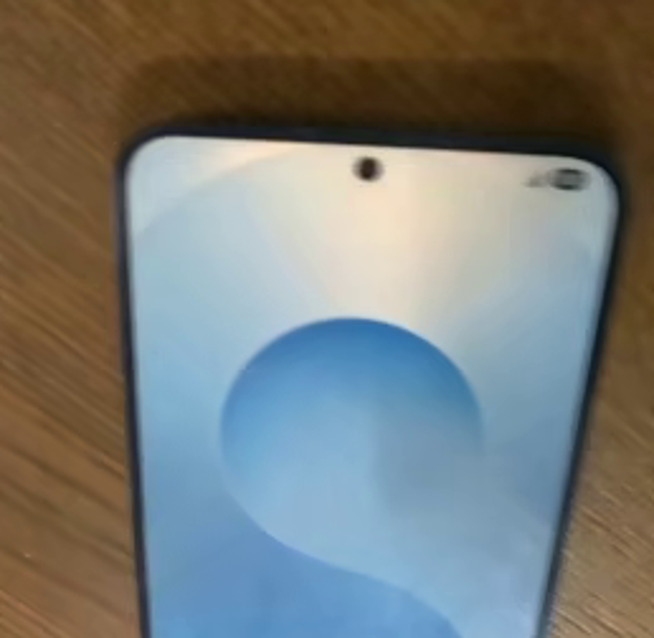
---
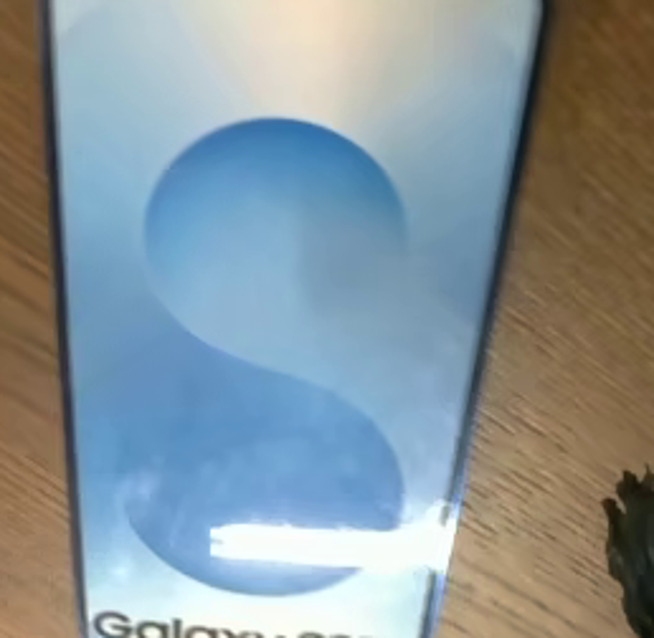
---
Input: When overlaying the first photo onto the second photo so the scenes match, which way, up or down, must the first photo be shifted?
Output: up
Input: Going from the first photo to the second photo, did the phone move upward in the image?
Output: yes
